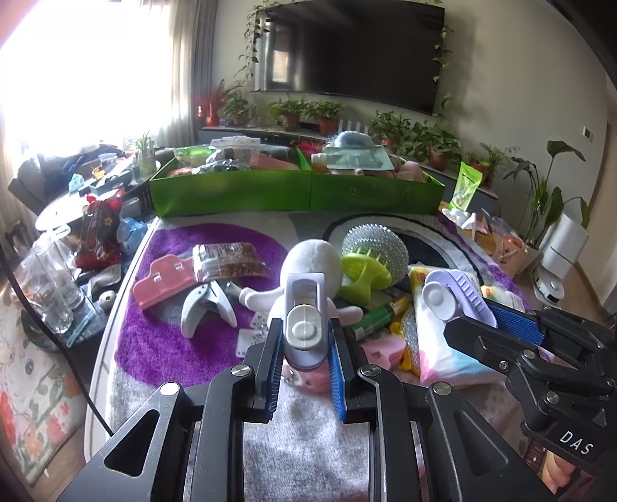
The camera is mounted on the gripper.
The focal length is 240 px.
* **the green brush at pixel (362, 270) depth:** 8.9 in.
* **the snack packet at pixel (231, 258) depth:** 10.0 in.
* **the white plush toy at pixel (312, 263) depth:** 8.3 in.
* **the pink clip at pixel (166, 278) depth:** 8.9 in.
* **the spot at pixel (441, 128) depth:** 49.5 in.
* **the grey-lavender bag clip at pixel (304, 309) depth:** 4.1 in.
